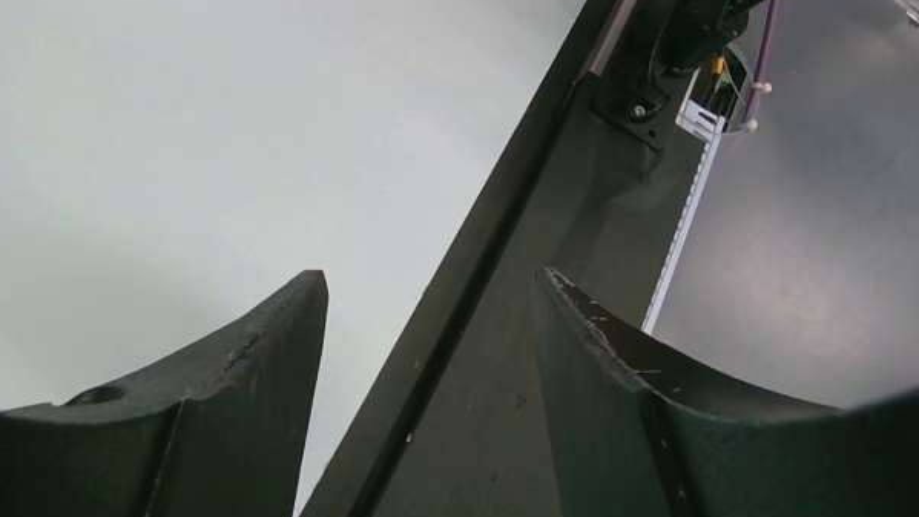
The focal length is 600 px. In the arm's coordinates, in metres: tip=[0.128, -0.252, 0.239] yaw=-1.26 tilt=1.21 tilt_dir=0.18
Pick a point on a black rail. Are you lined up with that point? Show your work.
Black rail: at (551, 178)
Spot straight below the gripper: (314, 353)
Offset right in the image: about 0.167 m
Offset up in the image: about 0.129 m
Image right, in the arm's axes = (cos(yaw), sin(yaw)) = (cos(-1.26), sin(-1.26)) = (0.306, -0.952)
Image up, in the arm's axes = (-sin(yaw), cos(yaw)) = (0.952, 0.306)
Move = offset right * image right + offset up * image up = 0.167 * (0.306, -0.952) + 0.129 * (0.952, 0.306) = (0.174, -0.120) m
New position = tip + move = (0.128, -0.252) + (0.174, -0.120) = (0.302, -0.372) m
Distance to move = sqrt(0.174^2 + (-0.120)^2) = 0.211 m
Lined up (within 0.02 m)? 0.211 >= 0.02, so no
